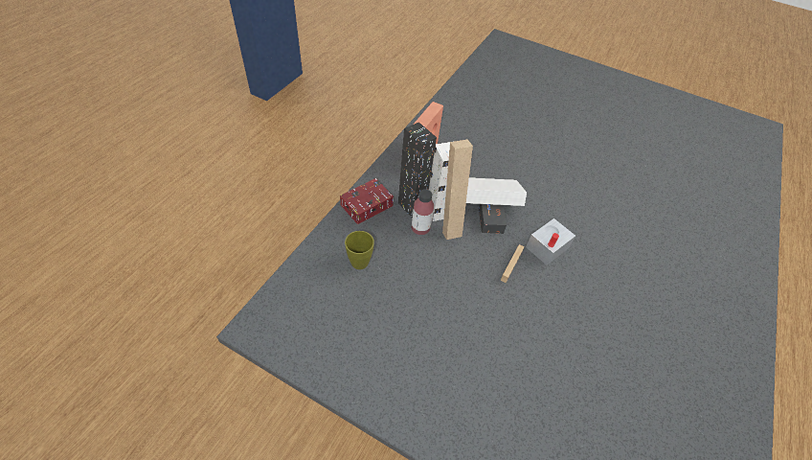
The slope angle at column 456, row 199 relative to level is 79 deg.
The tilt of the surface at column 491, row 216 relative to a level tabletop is 0 deg.
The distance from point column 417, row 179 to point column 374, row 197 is 0.141 meters.
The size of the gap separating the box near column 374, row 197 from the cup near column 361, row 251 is 0.085 meters.
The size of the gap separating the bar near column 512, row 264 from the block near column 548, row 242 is 0.020 meters.
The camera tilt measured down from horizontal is 51 deg.
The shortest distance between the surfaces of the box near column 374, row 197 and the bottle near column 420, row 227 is 0.073 meters.
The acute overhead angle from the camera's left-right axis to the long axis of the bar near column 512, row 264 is 60 deg.
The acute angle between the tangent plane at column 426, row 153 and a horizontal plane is 90 deg.
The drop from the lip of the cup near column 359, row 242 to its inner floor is 0.075 meters.
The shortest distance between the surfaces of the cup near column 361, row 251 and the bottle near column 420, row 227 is 0.127 meters.
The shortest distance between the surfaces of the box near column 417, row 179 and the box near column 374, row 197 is 0.016 meters.
